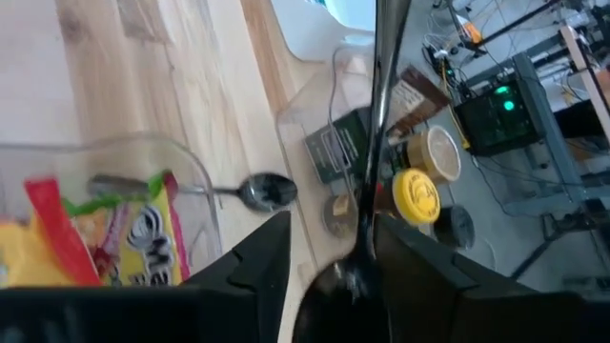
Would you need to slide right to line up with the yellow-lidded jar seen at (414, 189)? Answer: Yes
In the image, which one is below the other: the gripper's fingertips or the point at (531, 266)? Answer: The point at (531, 266)
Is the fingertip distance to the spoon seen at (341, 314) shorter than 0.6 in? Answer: No
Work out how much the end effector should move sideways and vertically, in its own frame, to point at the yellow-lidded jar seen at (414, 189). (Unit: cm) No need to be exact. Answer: Right 8 cm and down 5 cm
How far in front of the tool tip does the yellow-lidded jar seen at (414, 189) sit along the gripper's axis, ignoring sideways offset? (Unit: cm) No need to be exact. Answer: 15 cm
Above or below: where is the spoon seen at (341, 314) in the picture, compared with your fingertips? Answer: Below
